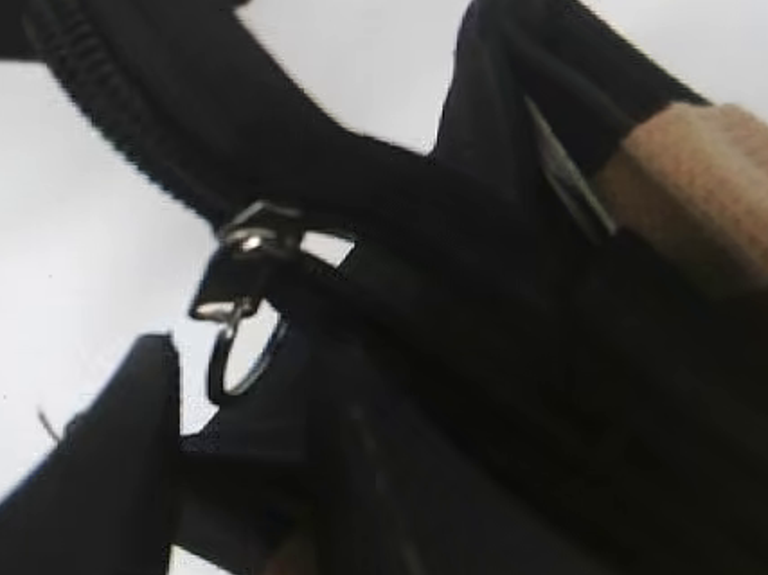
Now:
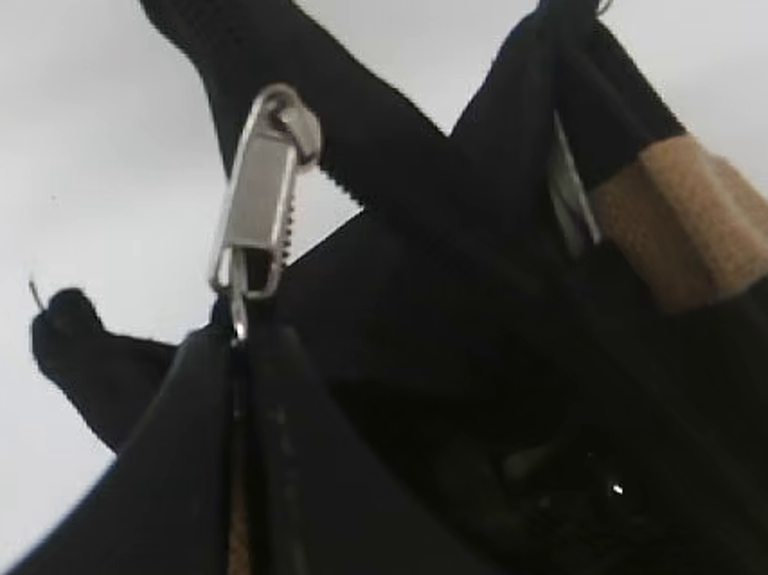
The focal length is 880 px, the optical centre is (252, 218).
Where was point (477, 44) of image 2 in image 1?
[440, 15]
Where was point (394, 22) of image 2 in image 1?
[349, 15]
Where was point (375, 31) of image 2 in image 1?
[332, 29]
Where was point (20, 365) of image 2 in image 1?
hidden
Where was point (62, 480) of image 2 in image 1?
out of view
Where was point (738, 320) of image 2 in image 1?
out of view
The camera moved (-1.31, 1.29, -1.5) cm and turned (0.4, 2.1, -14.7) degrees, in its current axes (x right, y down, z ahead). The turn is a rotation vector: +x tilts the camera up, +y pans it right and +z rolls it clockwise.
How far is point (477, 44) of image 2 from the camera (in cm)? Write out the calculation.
Match in image 1: (440, 15)
Lens distortion: small
Without the rotation = (440, 15) rotated by (-0.4, -2.1, 14.7) degrees = (451, 73)
Parallax in y = 73 - 44 = 29 px
Pixels from centre = 73 - 218 = -145 px
Depth = (focal length * move down - pixels from centre * move ahead) / parallax = (880 * 1.29 - (-145) * (-1.5)) / 29 = (1135.2 - 217.5) / 29 = 917.7 / 29 = 31.6 cm
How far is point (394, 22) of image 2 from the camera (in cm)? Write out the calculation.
Match in image 1: (349, 15)
Lens distortion: small
Without the rotation = (349, 15) rotated by (-0.4, -2.1, 14.7) degrees = (364, 49)
Parallax in x = 364 - 394 = -30 px
Pixels from centre = 364 - 252 = 112 px
Depth = (focal length * move right - pixels from centre * move ahead) / parallax = (880 * (-1.31) - 112 * (-1.5)) / (-30) = (-1152.8 - (-168)) / (-30) = -984.8 / (-30) = 32.8 cm
